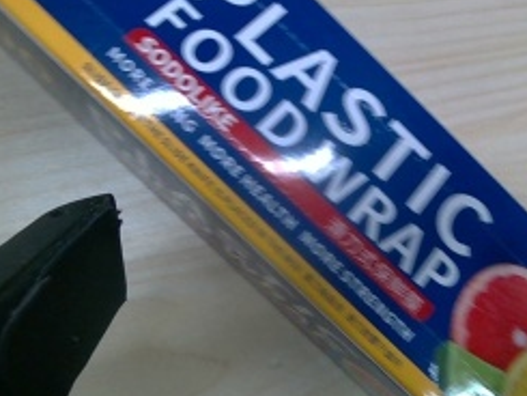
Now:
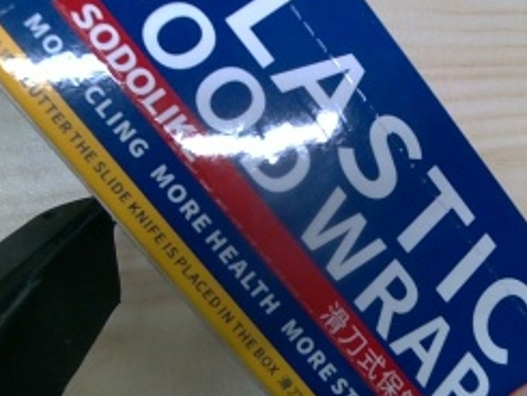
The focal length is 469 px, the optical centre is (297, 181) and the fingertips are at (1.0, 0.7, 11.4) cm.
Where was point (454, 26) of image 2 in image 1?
[413, 30]
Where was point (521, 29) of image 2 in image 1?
[470, 24]
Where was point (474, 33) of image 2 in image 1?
[430, 33]
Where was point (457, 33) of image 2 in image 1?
[416, 34]
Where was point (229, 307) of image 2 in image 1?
[262, 227]
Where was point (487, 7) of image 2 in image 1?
[438, 11]
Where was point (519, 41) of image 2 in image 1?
[469, 35]
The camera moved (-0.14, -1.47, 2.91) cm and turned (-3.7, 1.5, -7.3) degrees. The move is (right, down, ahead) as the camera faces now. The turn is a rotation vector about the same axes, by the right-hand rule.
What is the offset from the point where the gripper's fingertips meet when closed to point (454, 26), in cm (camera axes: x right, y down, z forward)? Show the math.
In image 1: (413, 30)
Lens distortion: small
With the camera's turn undone = (413, 30) rotated by (3.7, -1.5, 7.3) degrees = (423, 13)
Disparity in x = 423 - 454 = -31 px
Pixels from centre = 423 - 297 = 126 px
Depth = (focal length * move right - pixels from centre * move ahead) / disparity = (469 * (-0.14) - 126 * 2.91) / (-31) = (-65.66 - 366.66) / (-31) = -432.32 / (-31) = 13.9 cm
Right of the camera = (x - centre x) * depth / focal length = (454 - 297) * 13.9 / 469 = 4.7 cm
Down from the camera = (y - centre y) * depth / focal length = (26 - 181) * 13.9 / 469 = -4.6 cm
From the fingertips = (right, down, depth) - fingertips = (4.7, -4.6, 13.9) - (1.0, 0.7, 11.4) = (3.7, -5.3, 2.5) cm
Between the fingers? no
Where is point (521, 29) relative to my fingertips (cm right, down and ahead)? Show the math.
In image 1: (470, 24)
Lens distortion: small
With the camera's turn undone = (470, 24) rotated by (3.7, -1.5, 7.3) degrees = (481, 14)
Disparity in x = 481 - 521 = -40 px
Pixels from centre = 481 - 297 = 184 px
Depth = (focal length * move right - pixels from centre * move ahead) / disparity = (469 * (-0.14) - 184 * 2.91) / (-40) = (-65.66 - 535.44) / (-40) = -601.1 / (-40) = 15.0 cm
Right of the camera = (x - centre x) * depth / focal length = (521 - 297) * 15.0 / 469 = 7.2 cm
Down from the camera = (y - centre y) * depth / focal length = (29 - 181) * 15.0 / 469 = -4.9 cm
From the fingertips = (right, down, depth) - fingertips = (7.2, -4.9, 15.0) - (1.0, 0.7, 11.4) = (6.2, -5.6, 3.6) cm
Between the fingers? no
